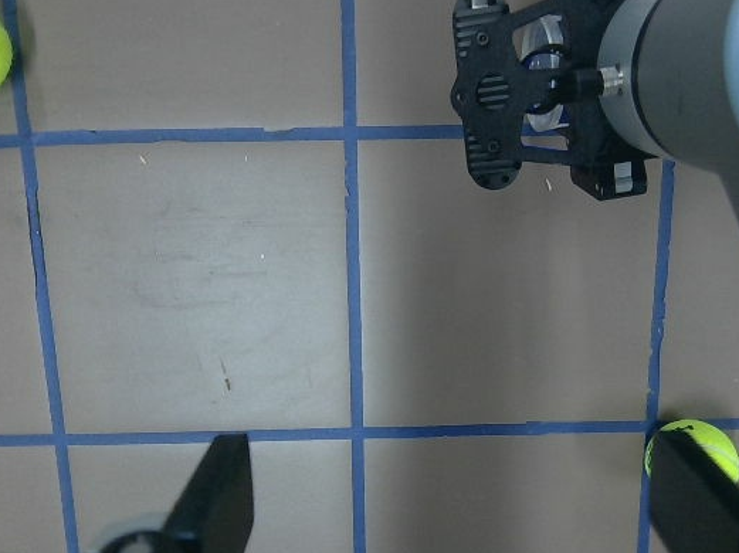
From where the picture was taken, point (526,187) is about 20 inches away.
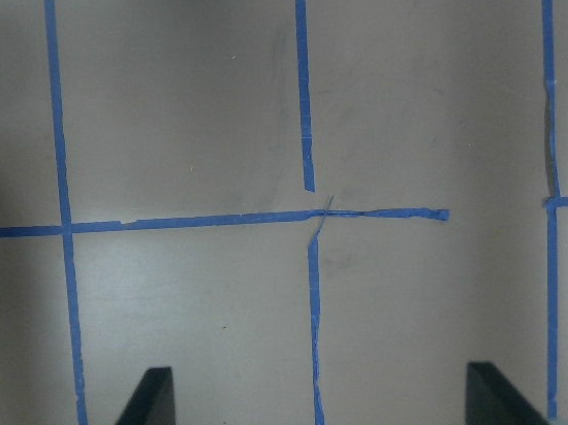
From where the picture was taken, point (275,0) is about 18 inches away.
